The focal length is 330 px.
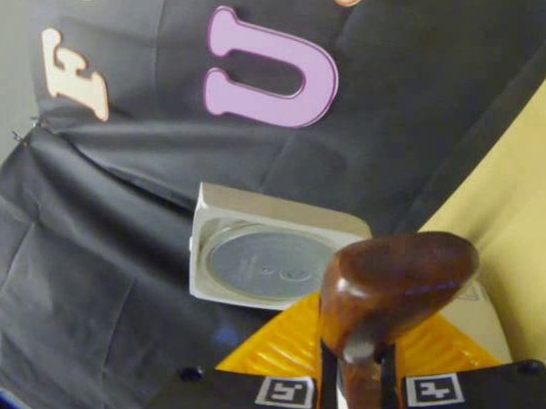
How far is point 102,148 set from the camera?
89.0 centimetres

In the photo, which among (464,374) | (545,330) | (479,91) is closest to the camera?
(464,374)

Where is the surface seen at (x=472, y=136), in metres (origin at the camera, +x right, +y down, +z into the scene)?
(0.414, -0.155, 0.570)

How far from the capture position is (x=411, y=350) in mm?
92

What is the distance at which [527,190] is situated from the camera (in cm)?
35.5

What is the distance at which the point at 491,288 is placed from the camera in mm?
374

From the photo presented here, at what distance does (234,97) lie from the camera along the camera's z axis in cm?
65.0

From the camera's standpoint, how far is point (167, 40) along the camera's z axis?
0.583 m

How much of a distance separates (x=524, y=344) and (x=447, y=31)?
0.576 metres

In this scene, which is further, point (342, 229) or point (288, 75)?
point (288, 75)

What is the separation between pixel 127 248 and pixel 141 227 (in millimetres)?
101

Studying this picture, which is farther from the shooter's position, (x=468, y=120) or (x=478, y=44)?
(x=468, y=120)

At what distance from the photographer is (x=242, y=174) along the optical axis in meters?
0.811

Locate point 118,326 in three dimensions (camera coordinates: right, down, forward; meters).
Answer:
(-0.492, 0.427, 0.837)

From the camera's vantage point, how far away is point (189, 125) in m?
0.738

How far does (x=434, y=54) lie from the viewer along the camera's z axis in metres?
0.469

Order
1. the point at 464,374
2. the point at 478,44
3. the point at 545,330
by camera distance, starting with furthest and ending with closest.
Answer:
the point at 478,44 > the point at 545,330 > the point at 464,374

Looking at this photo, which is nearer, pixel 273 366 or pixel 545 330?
pixel 273 366

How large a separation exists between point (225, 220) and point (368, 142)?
0.448 meters

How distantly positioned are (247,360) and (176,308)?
93.8 centimetres

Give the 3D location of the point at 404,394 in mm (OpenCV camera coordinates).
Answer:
(29, 59, 67)

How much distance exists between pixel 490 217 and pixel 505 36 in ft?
1.227

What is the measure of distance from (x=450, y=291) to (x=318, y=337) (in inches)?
2.27
